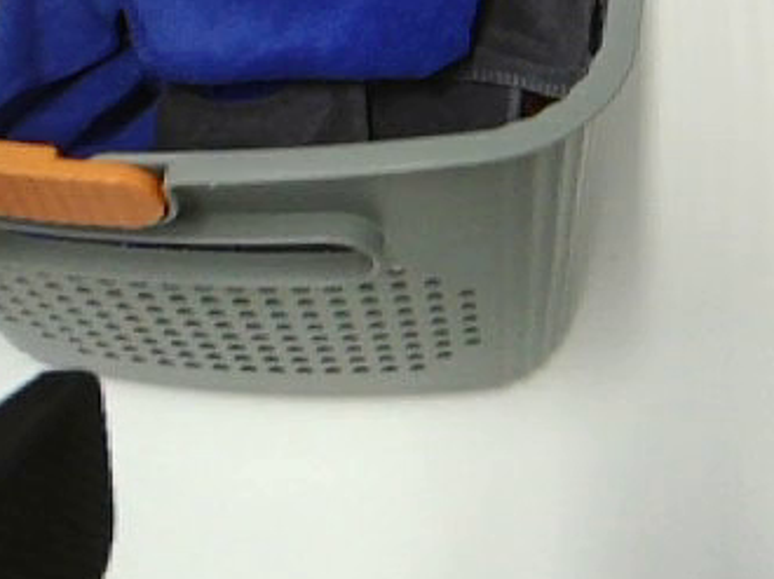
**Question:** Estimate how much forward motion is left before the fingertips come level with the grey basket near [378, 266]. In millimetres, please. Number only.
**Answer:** 194

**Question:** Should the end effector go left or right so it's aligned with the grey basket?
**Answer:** left

